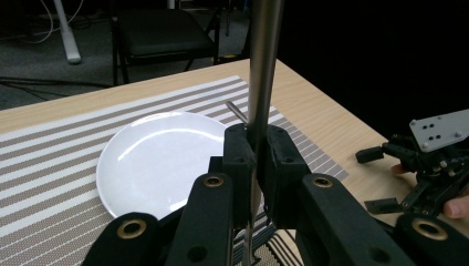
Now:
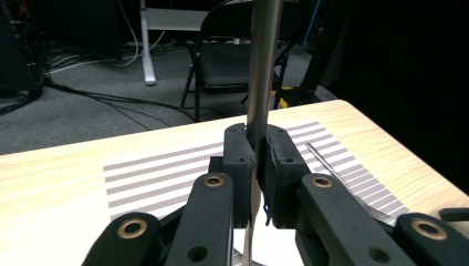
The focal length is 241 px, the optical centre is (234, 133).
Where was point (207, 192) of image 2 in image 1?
on the gripper
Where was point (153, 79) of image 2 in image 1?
[77, 56]
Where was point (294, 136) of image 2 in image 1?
[214, 96]
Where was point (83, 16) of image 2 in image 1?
out of view
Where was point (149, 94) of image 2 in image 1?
[75, 74]
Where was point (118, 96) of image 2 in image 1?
[35, 79]
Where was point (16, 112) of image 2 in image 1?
out of view
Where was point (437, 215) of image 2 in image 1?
[355, 158]
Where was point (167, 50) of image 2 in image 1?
[92, 22]
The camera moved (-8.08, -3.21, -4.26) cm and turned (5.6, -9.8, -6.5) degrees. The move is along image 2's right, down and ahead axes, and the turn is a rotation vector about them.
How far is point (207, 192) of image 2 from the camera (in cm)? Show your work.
In image 1: it moves with the camera, so can't triangulate
Depth ≈ 6.7 cm
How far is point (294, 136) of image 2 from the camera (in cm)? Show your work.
In image 1: (214, 96)
Lens distortion: small
Corrected for the turn = (214, 96) rotated by (-5.6, 9.8, 6.5) degrees = (258, 120)
Disparity in x = 258 − 294 = -36 px
Pixels from centre = 258 − 234 = 24 px
Depth = (focal length × move right − pixels from centre × move ahead) / disparity = (241 × (-8.08) − 24 × (-4.26)) / (-36) = (-1947.28 − (-102.24)) / (-36) = -1845.04 / (-36) = 51.3 cm
